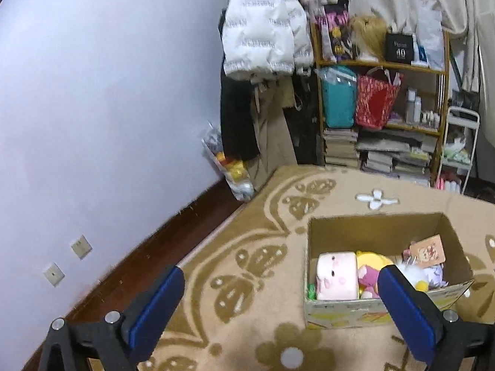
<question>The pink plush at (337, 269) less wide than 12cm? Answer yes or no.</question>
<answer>yes</answer>
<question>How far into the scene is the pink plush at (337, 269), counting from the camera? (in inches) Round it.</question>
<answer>around 11in</answer>
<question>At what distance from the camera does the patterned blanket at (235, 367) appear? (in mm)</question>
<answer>around 266mm</answer>
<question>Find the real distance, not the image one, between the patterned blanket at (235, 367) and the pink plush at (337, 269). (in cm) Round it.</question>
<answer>around 21cm</answer>
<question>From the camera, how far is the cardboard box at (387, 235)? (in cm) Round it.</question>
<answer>around 37cm</answer>
